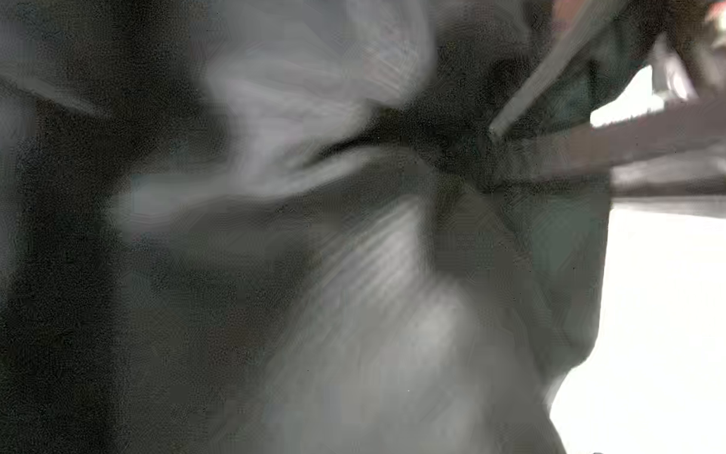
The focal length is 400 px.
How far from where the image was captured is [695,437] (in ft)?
0.892

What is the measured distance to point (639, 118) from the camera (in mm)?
60

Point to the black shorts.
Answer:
[360,322]

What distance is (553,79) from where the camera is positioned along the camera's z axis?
8.9cm

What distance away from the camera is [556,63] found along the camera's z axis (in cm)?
8.7

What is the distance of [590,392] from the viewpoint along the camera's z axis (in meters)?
0.204
